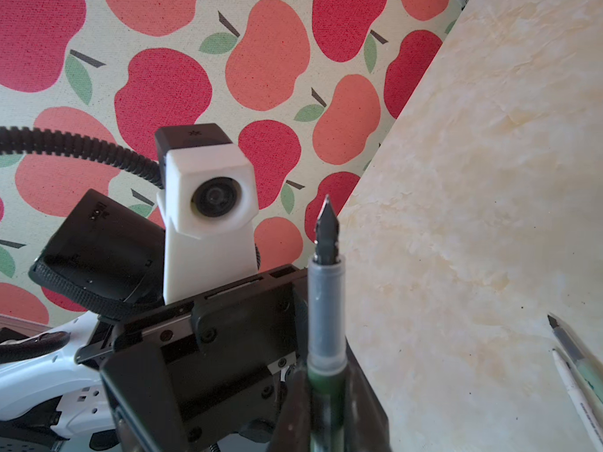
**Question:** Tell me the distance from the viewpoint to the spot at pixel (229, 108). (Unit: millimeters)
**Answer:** 575 mm.

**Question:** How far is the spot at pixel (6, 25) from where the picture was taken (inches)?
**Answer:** Approximately 18.1 in.

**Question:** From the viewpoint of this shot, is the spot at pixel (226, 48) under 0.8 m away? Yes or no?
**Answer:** yes

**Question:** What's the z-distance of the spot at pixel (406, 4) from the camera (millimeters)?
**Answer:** That's 590 mm.

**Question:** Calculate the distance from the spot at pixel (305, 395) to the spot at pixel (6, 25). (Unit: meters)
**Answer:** roughly 0.653 m

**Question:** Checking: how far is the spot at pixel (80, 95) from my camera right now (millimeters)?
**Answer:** The spot at pixel (80, 95) sits about 512 mm away.

